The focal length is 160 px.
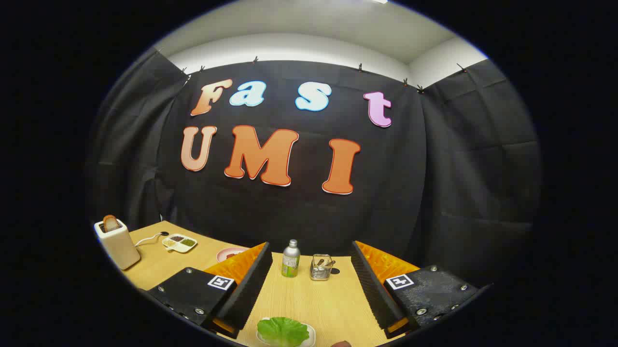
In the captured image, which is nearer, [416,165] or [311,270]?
[311,270]

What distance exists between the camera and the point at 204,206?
2.513 ft

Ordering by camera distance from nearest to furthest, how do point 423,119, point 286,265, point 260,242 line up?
1. point 286,265
2. point 260,242
3. point 423,119

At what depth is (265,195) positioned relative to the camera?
761 millimetres

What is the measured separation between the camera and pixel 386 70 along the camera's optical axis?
0.962m

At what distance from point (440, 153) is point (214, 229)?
1.497m

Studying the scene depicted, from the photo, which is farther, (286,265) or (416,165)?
(416,165)

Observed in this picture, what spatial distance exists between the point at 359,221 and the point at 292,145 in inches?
22.20

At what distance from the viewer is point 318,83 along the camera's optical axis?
0.812 meters

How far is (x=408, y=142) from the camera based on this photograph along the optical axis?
830 millimetres

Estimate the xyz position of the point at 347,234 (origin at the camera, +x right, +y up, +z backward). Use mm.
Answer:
(180, -328, -761)

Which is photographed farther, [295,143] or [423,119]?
[423,119]

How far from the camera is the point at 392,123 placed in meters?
0.836

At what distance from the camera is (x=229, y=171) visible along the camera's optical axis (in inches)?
29.88

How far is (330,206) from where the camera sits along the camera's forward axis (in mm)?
767

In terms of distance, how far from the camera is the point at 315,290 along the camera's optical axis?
402mm

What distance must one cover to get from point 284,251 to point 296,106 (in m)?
0.809

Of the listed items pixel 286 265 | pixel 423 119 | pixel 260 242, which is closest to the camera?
pixel 286 265

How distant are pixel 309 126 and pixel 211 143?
1.908ft

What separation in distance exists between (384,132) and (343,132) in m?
0.255

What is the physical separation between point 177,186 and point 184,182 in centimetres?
9.4

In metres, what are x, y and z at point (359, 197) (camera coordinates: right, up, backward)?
(0.237, -0.103, -0.781)

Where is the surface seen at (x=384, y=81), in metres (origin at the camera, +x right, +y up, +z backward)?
(0.527, 0.832, -0.862)
